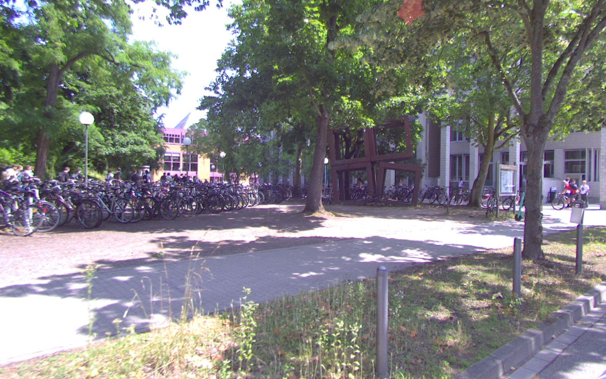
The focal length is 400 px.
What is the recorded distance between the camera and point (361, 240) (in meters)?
9.12

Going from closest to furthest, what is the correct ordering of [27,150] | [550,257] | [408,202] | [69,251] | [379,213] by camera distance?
[69,251]
[550,257]
[379,213]
[408,202]
[27,150]

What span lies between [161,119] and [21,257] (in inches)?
1958

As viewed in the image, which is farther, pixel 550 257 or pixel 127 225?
pixel 127 225

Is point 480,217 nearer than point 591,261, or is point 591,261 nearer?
point 591,261

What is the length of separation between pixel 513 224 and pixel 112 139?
2957 cm

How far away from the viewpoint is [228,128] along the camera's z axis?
29459 millimetres

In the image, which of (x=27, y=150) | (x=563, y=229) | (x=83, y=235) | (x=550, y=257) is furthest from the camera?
(x=27, y=150)

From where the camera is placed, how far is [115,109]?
1254 inches

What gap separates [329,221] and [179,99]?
17.3m

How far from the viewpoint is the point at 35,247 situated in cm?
681

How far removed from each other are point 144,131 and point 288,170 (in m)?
20.2

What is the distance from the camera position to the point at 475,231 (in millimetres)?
11551

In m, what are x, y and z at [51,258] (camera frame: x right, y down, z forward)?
(-3.95, 1.05, 6.12)

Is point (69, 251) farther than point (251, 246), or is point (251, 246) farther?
point (251, 246)

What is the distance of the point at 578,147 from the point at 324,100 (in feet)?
111

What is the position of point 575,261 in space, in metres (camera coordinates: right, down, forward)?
(4.97, 1.26, 7.47)

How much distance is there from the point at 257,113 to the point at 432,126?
2783 cm

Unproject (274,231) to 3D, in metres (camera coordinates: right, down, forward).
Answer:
(-0.76, 1.04, 10.34)

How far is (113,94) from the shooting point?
3150cm

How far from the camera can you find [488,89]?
17.5 metres

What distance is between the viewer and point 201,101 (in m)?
29.3

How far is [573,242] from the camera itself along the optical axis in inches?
389
